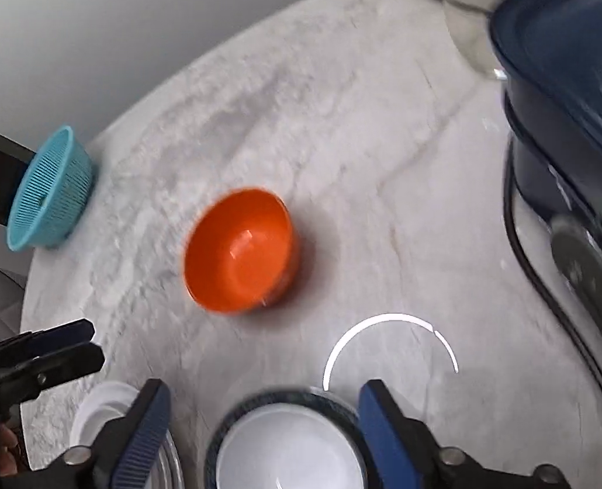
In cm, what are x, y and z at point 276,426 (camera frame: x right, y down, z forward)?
(-1.4, 11.8, 21.1)

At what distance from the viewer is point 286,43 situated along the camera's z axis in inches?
17.42

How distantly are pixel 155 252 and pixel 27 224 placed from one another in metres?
0.41

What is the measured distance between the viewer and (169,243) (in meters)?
0.40

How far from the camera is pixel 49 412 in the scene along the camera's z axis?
41.1 cm

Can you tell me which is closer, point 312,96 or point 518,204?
point 518,204

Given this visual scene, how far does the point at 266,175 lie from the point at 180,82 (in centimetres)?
32.4

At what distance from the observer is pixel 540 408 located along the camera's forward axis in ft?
0.58

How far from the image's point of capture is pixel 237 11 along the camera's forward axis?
2.671 ft

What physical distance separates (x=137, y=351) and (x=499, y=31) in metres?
0.42

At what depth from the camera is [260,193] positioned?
0.961ft

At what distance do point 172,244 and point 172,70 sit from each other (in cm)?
79.2

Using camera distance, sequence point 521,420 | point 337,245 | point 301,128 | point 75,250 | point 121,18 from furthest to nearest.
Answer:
point 121,18, point 75,250, point 301,128, point 337,245, point 521,420

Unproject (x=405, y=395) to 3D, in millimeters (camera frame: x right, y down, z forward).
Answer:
(75, 102, 225)

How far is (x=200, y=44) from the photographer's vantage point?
0.88 m

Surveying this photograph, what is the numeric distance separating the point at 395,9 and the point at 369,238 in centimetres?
32.0

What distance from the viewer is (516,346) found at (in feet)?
0.66

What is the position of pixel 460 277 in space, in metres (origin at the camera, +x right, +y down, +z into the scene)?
(0.115, 0.020, 0.239)

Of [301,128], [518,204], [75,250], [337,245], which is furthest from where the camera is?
[75,250]

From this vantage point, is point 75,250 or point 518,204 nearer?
point 518,204

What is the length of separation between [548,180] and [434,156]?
134 millimetres

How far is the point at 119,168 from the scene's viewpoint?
0.53 metres

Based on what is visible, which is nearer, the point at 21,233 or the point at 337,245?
the point at 337,245
